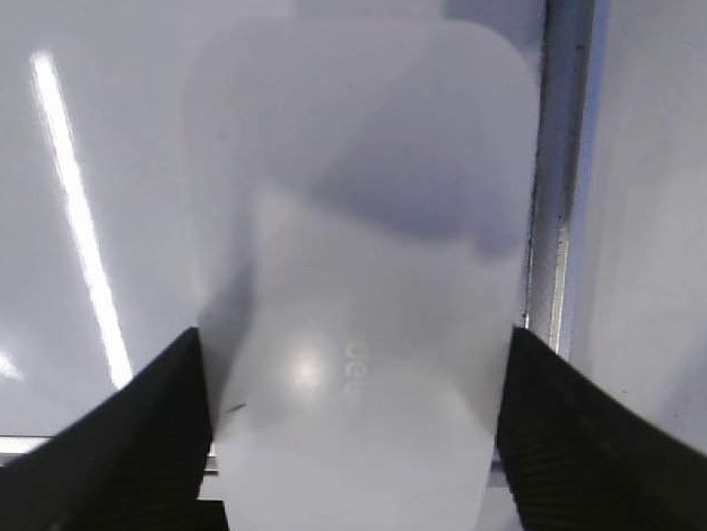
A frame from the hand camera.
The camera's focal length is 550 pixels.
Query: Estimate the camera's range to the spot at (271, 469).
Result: 12.2 centimetres
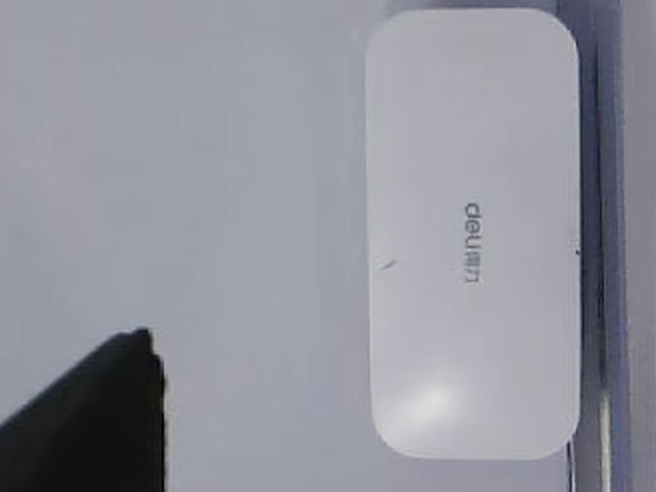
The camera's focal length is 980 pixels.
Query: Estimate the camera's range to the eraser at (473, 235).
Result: 26.6 centimetres
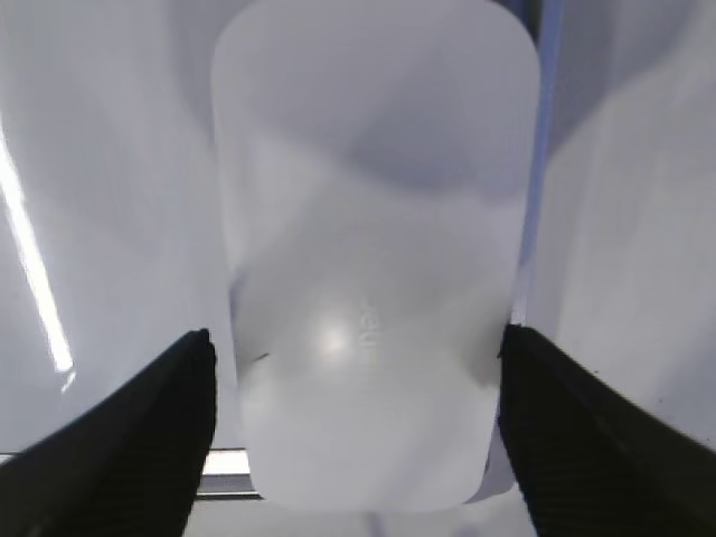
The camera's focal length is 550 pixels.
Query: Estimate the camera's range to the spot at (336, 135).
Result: 10.5 centimetres
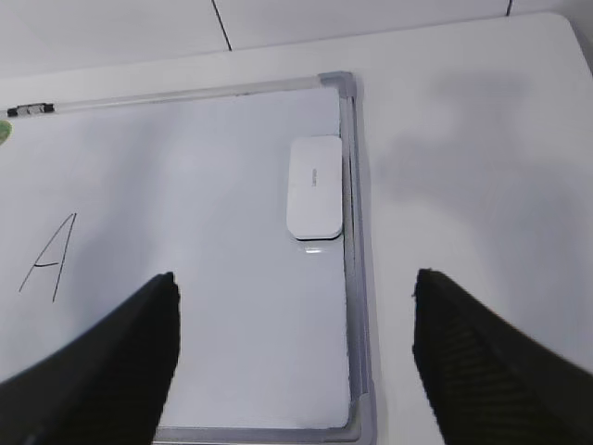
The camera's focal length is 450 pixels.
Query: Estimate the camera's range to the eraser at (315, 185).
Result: 49.8 centimetres
